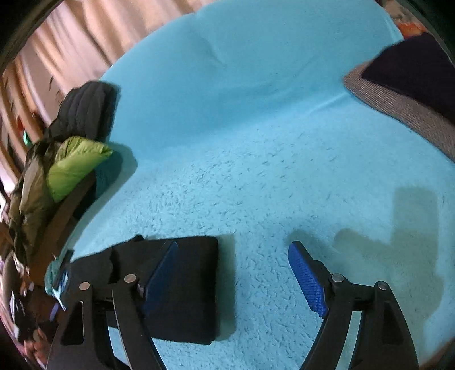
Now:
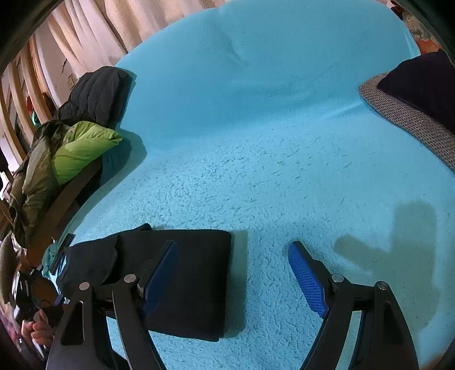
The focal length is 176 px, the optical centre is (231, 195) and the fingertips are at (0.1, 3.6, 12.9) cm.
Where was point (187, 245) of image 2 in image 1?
[180, 249]
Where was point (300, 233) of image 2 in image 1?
[286, 233]
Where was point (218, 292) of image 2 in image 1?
[208, 297]
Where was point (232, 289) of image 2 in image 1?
[221, 293]
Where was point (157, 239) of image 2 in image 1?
[151, 247]
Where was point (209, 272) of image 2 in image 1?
[197, 278]
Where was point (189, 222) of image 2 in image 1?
[179, 230]
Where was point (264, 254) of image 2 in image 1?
[251, 256]
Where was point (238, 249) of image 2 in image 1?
[226, 253]
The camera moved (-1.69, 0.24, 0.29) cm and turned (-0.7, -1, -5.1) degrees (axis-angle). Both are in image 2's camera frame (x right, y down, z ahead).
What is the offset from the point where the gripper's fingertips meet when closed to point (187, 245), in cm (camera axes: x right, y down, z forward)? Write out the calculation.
Same point in image 1: (180, 249)
Lens distortion: too large to triangulate
Estimated depth ≈ 19.5 cm
Right of the camera ≈ -5.2 cm
Down from the camera ≈ 5.9 cm
From the fingertips = (right, down, depth) - fingertips = (-5.2, 5.9, 19.5) - (0.1, 3.6, 12.9) = (-5.3, 2.3, 6.6) cm
Between the fingers? no
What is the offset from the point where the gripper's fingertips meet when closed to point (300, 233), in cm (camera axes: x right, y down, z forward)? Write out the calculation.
Same point in image 1: (286, 233)
Lens distortion: too large to triangulate
Estimated depth ≈ 18.5 cm
Right of the camera ≈ 7.8 cm
Down from the camera ≈ 4.3 cm
From the fingertips = (right, down, depth) - fingertips = (7.8, 4.3, 18.5) - (0.1, 3.6, 12.9) = (7.7, 0.7, 5.6) cm
Between the fingers? no
